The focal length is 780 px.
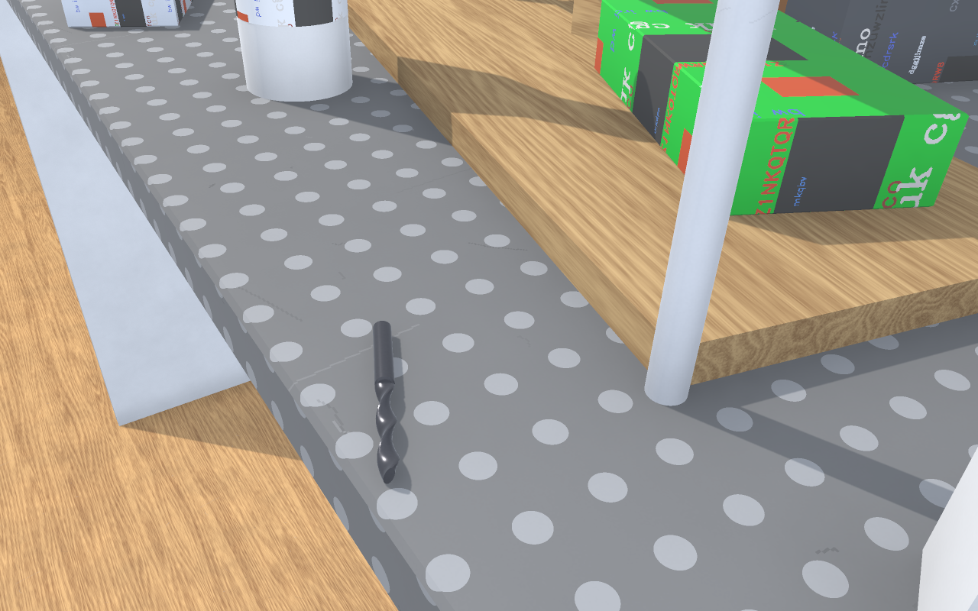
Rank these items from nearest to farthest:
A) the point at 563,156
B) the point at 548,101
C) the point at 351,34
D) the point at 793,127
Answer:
1. the point at 793,127
2. the point at 563,156
3. the point at 548,101
4. the point at 351,34

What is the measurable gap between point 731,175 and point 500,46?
314 mm

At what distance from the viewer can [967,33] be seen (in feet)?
1.56

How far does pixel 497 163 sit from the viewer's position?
1.083 ft

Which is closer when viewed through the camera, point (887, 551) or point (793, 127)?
point (887, 551)

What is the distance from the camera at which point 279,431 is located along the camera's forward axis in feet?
3.87

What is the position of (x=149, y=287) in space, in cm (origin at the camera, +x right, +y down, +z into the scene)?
(-48.0, -2.5, 109.5)

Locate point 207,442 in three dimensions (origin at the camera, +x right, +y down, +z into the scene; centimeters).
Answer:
(-41.9, 20.4, 115.5)

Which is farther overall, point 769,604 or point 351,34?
point 351,34

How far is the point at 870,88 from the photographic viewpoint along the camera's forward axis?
30.6cm

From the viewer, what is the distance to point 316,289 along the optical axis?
273mm

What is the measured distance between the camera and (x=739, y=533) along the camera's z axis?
7.47 inches

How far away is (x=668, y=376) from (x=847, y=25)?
0.34 m

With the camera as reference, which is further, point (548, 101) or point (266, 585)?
point (266, 585)

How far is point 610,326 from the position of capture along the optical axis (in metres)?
0.26

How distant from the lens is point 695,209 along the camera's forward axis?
193 millimetres

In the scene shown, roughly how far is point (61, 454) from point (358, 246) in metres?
1.03

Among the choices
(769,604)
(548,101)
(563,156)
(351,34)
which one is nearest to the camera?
(769,604)

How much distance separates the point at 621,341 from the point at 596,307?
0.060 ft

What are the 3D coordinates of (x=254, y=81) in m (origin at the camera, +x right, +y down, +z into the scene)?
(-0.129, -0.123, 0.427)

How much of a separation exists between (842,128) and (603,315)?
0.11 m

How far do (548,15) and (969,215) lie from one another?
1.053 feet

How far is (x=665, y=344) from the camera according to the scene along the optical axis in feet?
0.71
